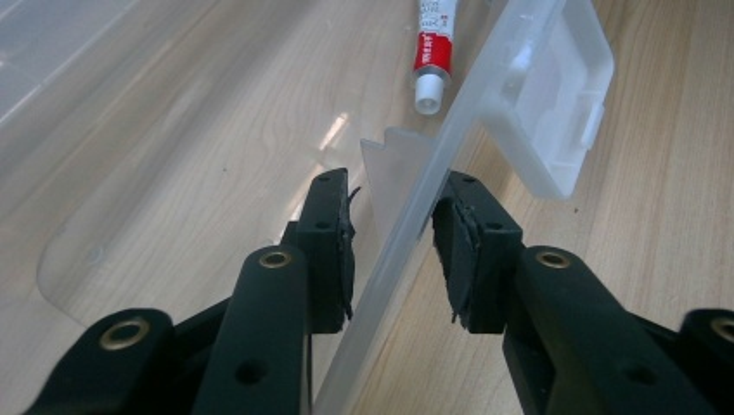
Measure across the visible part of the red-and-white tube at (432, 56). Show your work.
Physical size ≈ 1.7 cm
Endpoints: (416, 55), (449, 58)
Apparent size = √((449 - 416)² + (58 - 55)²) = 33 px
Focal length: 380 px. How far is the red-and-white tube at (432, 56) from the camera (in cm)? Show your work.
Distance = focal length × physical size / apparent size = 380 × 1.7 / 33 = 19.6 cm
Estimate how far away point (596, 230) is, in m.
0.173
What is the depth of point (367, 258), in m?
0.176
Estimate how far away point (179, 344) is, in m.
0.064
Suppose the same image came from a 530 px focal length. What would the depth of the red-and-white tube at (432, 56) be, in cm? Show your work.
Distance = focal length × physical size / apparent size = 530 × 1.7 / 33 = 27.3 cm
